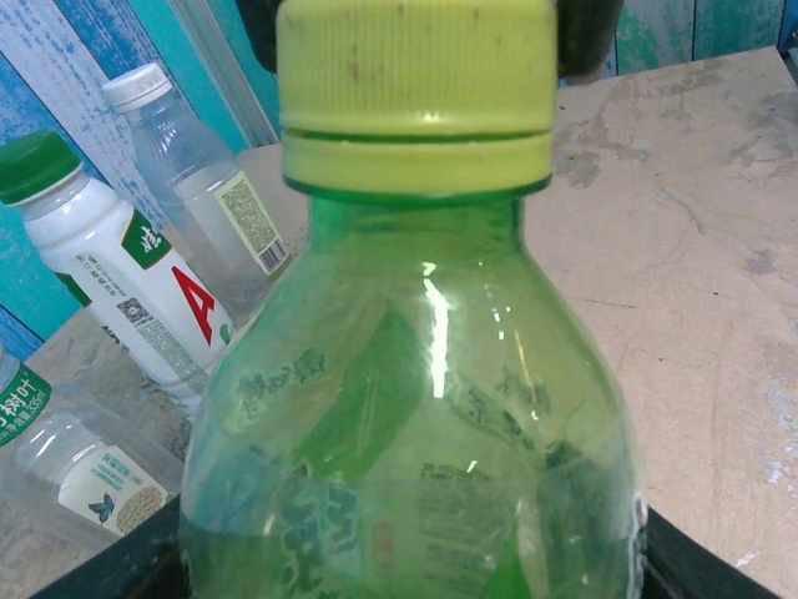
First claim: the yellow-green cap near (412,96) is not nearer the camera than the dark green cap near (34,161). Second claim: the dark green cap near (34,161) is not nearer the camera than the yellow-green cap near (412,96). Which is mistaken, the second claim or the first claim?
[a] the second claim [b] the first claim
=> b
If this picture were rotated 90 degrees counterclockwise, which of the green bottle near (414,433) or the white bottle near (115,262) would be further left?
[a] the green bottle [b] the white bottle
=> b
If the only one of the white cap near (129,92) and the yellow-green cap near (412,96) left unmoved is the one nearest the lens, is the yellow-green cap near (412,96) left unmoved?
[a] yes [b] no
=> a
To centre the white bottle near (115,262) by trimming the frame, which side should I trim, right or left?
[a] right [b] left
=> a
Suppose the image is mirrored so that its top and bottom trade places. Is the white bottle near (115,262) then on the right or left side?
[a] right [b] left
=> b
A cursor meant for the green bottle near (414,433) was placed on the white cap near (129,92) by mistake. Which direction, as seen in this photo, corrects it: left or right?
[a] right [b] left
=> a
